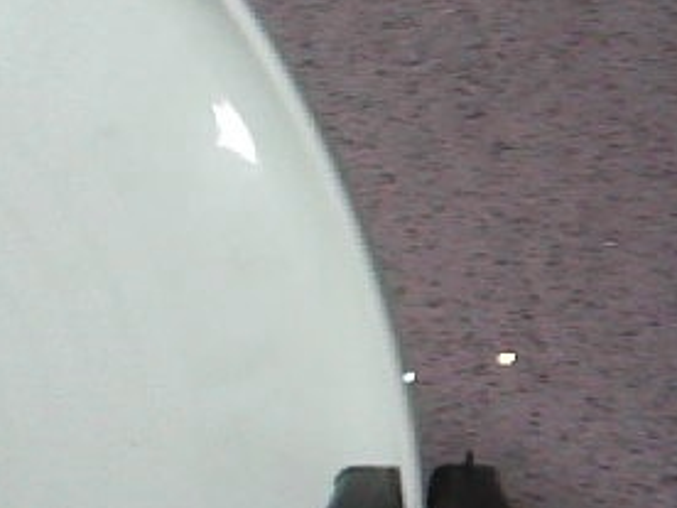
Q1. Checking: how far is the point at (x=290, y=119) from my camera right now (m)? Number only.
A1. 0.140

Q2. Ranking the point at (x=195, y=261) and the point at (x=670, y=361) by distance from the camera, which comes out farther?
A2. point at (x=670, y=361)

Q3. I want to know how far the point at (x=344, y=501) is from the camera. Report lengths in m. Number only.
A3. 0.106

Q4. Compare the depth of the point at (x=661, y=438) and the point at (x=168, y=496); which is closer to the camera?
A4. point at (x=168, y=496)

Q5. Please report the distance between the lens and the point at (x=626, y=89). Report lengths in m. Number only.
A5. 0.449

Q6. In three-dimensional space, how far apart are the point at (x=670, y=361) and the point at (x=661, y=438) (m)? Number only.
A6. 0.027

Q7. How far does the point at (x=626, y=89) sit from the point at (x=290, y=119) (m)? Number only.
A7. 0.333

